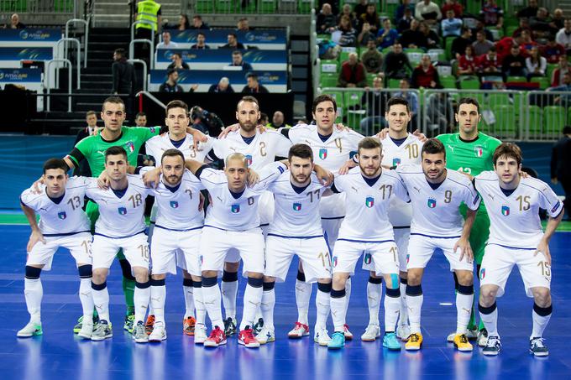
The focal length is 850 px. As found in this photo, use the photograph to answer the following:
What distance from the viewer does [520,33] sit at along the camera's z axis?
2070cm

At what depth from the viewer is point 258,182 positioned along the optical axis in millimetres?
8062

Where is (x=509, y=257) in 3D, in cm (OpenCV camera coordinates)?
(205, 61, 779)

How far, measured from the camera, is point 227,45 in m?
20.2

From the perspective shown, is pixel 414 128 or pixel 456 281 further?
pixel 414 128

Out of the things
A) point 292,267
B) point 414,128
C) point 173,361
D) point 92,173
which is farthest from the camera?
point 414,128

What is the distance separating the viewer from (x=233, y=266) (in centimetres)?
844

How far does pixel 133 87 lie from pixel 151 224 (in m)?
9.59

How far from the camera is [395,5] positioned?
23.0 m

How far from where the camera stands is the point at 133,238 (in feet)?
27.2

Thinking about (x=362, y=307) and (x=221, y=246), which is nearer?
(x=221, y=246)

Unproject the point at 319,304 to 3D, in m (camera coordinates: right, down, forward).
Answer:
(0.32, 1.09, 8.09)

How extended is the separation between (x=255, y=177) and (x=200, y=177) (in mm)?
586

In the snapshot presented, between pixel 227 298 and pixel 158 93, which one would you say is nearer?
pixel 227 298

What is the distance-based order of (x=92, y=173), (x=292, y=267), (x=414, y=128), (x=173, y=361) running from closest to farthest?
(x=173, y=361) < (x=92, y=173) < (x=292, y=267) < (x=414, y=128)

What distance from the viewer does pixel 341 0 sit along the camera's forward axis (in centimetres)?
2242

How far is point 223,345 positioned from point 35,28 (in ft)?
53.4

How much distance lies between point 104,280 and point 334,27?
14.1 m

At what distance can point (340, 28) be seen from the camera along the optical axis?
68.4 feet

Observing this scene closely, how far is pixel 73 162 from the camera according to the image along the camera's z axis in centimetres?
864

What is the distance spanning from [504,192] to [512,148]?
0.41 meters

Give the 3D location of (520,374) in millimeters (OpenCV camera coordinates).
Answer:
(1972, 1552, 7152)

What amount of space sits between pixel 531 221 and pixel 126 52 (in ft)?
51.8
